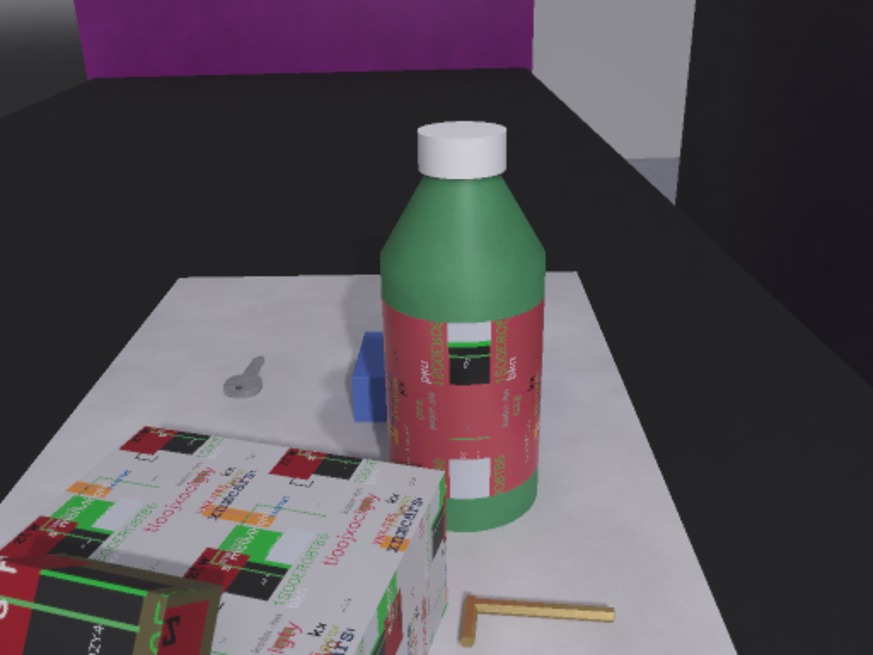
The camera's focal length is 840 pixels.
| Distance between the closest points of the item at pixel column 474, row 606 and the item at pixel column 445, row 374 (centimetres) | 4 |
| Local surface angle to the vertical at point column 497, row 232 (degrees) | 30 |
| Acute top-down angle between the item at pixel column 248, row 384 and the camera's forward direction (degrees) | 8 |
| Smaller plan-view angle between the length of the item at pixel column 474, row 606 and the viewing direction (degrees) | 83 |
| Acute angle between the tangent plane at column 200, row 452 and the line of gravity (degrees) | 90 |
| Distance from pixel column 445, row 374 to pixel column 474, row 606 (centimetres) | 8 |
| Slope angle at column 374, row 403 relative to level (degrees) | 90 |
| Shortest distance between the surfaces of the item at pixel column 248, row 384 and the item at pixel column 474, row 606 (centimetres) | 18 |
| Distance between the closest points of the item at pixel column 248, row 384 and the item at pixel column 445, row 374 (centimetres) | 10 |
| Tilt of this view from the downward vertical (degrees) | 66 |
